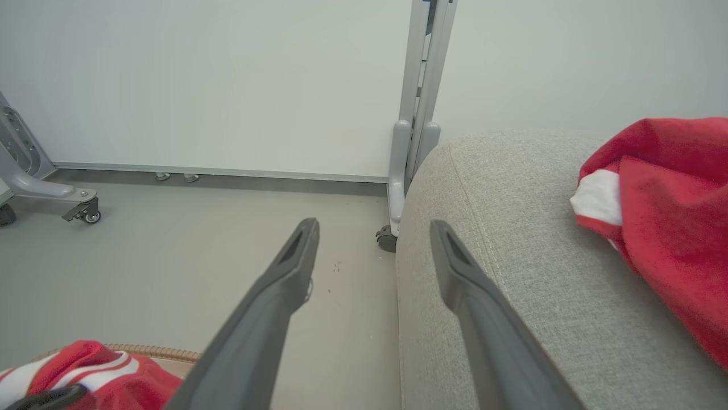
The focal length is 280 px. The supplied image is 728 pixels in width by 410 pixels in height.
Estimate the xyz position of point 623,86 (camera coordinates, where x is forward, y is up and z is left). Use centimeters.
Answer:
(57.1, 25.0, -55.5)

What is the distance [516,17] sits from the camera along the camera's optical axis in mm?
505

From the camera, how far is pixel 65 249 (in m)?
0.608

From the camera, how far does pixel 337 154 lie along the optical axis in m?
0.699

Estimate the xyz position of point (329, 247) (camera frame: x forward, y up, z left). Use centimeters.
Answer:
(63.9, -10.1, 7.7)

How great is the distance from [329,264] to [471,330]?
21.68 inches

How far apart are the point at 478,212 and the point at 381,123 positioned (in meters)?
0.445

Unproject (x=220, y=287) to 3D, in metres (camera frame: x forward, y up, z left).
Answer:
(0.554, -0.167, 0.286)

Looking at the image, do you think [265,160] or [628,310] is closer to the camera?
[628,310]

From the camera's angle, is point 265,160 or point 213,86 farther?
point 265,160

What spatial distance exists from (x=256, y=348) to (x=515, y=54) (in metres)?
0.669

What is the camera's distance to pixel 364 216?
727 millimetres

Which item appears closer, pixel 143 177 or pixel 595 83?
pixel 595 83

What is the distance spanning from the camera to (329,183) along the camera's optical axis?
83.5 centimetres

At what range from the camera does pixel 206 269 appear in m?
0.585

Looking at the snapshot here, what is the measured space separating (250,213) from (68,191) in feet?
1.398

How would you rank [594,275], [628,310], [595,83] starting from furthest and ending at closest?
[595,83], [594,275], [628,310]

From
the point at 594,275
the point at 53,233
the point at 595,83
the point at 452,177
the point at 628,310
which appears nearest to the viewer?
the point at 628,310

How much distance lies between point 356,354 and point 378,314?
8.3 centimetres

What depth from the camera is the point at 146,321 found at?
495 millimetres

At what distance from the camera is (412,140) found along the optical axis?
668mm

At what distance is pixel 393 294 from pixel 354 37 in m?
0.510

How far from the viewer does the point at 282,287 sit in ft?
0.256
